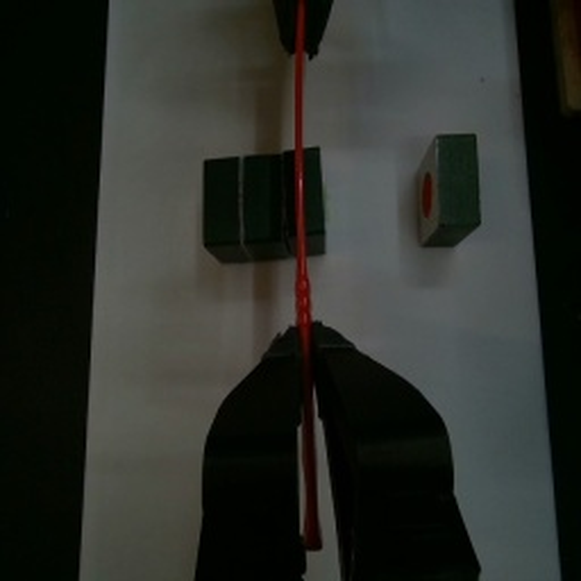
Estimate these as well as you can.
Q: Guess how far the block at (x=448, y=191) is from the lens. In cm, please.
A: 15.7 cm or so.
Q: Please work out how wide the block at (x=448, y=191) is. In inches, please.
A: Around 1.1 in across.
